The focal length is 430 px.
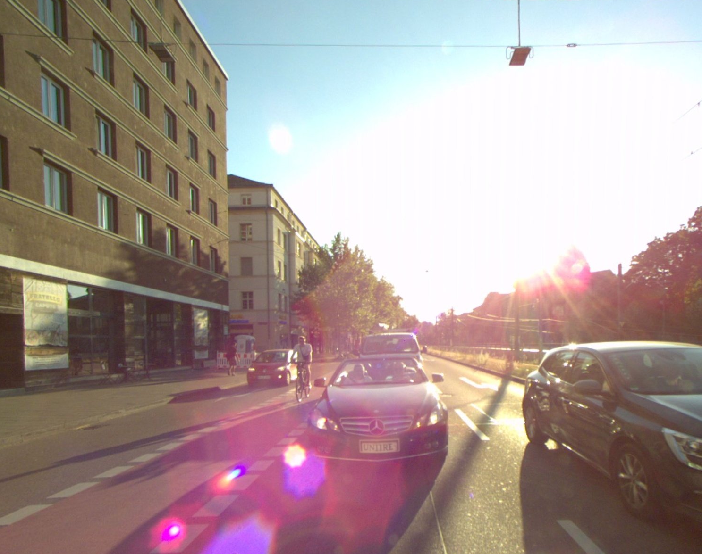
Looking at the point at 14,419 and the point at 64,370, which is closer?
the point at 14,419

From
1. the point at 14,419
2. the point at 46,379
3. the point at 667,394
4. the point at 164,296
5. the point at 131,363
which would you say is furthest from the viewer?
the point at 164,296

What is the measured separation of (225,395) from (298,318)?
113 feet

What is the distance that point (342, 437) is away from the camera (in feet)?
15.3

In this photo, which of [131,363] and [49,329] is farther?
[131,363]

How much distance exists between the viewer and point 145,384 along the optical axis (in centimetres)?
1815

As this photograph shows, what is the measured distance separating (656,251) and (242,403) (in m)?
67.9

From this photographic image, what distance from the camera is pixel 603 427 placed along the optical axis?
3.58 metres

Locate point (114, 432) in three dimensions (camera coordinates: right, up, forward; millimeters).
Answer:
(-5005, -3372, 9317)

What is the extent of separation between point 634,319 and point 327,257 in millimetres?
45643

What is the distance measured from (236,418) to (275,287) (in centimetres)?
3421

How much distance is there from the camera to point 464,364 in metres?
25.6

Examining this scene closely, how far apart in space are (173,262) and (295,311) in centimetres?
2591

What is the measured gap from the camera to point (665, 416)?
3.20 meters

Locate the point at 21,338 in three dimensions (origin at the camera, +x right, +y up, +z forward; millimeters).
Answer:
(-10418, -2104, 14742)

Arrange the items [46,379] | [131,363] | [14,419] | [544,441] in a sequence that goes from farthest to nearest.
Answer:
[131,363]
[46,379]
[14,419]
[544,441]

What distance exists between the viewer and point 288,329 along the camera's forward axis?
4753 cm

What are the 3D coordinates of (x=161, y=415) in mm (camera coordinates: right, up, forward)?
(-4964, -3714, 11482)

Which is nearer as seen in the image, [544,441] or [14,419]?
[544,441]

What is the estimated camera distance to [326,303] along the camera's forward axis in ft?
137

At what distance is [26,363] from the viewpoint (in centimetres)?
1478

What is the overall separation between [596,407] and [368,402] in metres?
2.74

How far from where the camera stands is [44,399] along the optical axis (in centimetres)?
1385
